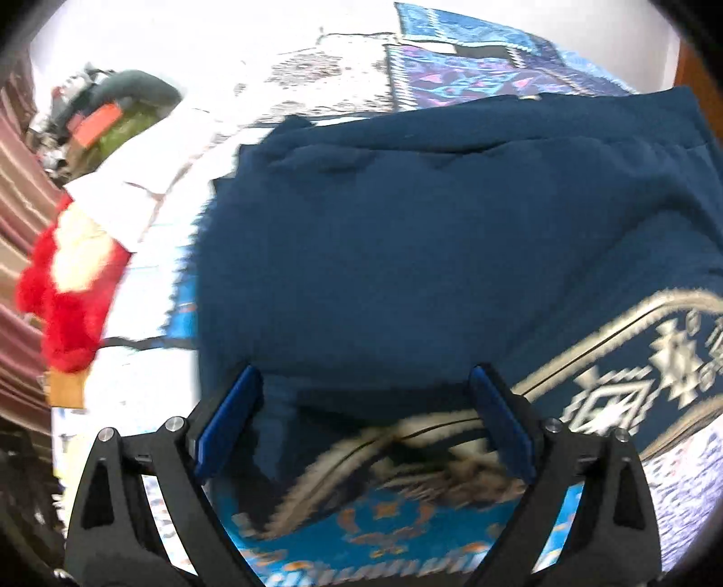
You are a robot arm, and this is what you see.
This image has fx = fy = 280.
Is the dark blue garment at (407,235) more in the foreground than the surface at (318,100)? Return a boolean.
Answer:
True
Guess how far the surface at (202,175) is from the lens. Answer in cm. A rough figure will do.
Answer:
About 20 centimeters.
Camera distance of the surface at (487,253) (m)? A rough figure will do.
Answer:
About 0.11 meters.
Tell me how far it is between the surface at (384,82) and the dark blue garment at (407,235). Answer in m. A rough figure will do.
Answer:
About 0.24 meters.
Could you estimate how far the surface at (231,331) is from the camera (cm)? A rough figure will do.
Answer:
About 11 centimeters.
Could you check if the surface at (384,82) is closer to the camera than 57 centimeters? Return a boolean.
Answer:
True
